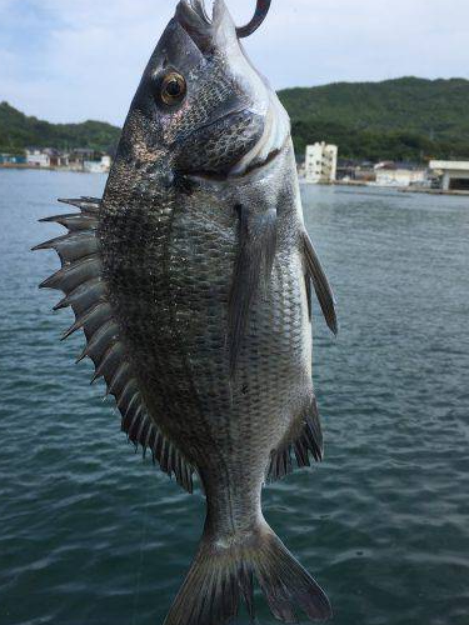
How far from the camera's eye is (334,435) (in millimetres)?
10273

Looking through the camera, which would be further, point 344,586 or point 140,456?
point 140,456

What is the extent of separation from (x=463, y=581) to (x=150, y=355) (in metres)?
5.67

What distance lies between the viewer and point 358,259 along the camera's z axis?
31046 millimetres

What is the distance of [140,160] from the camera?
2.37 meters

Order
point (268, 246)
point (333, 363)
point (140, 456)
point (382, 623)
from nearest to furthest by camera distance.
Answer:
point (268, 246), point (382, 623), point (140, 456), point (333, 363)

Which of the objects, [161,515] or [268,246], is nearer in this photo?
[268,246]

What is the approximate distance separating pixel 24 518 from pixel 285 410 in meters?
6.13

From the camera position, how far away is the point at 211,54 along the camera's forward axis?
234cm

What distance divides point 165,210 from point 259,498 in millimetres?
1345

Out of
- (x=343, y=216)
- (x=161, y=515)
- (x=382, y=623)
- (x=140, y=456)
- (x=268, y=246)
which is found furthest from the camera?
(x=343, y=216)

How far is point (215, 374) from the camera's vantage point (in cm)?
250

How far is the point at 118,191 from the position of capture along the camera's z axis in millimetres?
2389

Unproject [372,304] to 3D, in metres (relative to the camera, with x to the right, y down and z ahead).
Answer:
(4.62, -0.28, 20.82)

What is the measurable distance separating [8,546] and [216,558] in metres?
5.38

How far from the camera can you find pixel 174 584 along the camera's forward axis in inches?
261

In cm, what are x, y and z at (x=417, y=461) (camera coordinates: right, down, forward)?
(278, 227, 951)

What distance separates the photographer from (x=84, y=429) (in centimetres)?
1026

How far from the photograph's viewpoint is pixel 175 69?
2.36m

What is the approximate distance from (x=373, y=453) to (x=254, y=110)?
8.20m

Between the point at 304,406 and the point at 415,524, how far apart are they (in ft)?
19.1

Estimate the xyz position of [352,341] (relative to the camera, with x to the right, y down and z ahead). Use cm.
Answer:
(303, 75, 1602)

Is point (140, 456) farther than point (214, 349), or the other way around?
point (140, 456)
